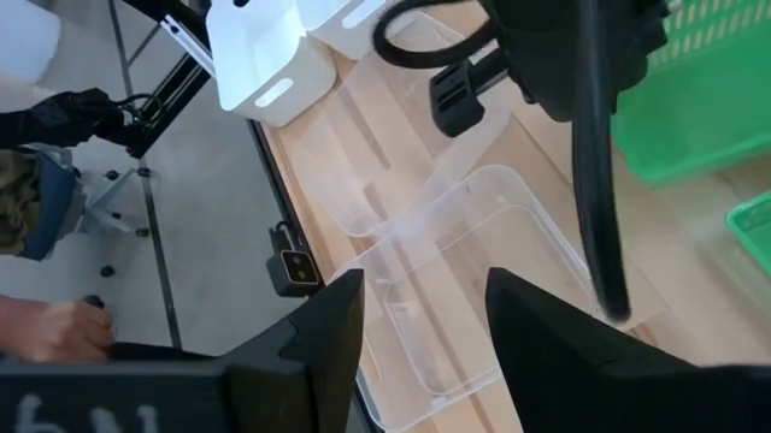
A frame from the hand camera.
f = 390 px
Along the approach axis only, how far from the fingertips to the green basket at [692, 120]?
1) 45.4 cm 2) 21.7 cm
2)
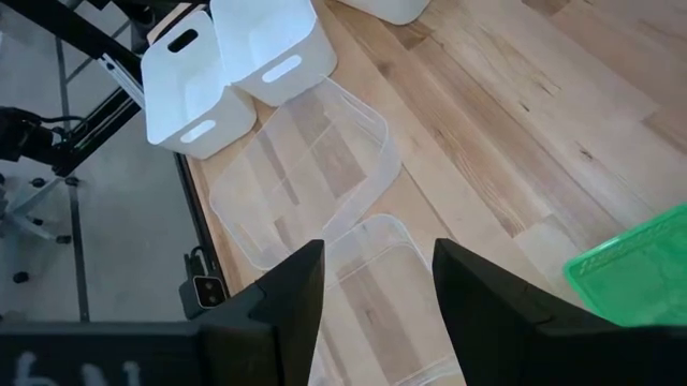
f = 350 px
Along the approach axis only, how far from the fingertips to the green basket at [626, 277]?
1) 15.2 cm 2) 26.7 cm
1)
